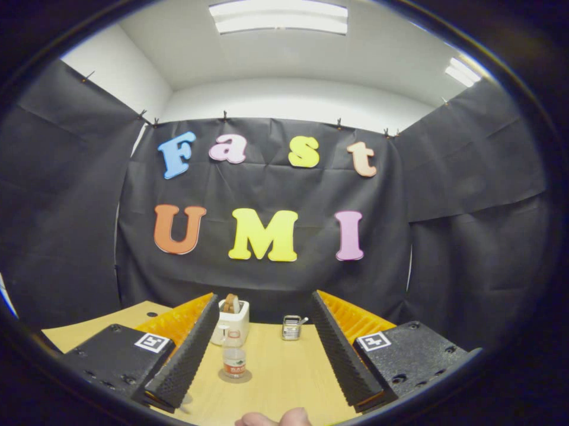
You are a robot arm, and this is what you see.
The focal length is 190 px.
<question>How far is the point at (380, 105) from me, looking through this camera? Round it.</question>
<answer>Roughly 166cm</answer>
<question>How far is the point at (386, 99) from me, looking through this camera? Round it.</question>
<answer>Roughly 171cm</answer>
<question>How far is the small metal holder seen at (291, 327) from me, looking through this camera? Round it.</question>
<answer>Roughly 62cm</answer>
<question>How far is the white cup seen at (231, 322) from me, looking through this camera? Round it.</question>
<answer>Roughly 52cm</answer>
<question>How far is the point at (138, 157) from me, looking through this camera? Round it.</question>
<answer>Roughly 109cm</answer>
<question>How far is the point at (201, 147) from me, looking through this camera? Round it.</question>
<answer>Roughly 115cm</answer>
